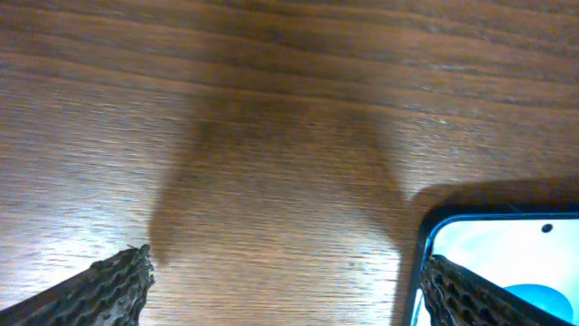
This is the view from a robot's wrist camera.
Q1. How far is the phone at 513,241 from my fingertips? Roughly is fine.
A1. Around 8 centimeters.

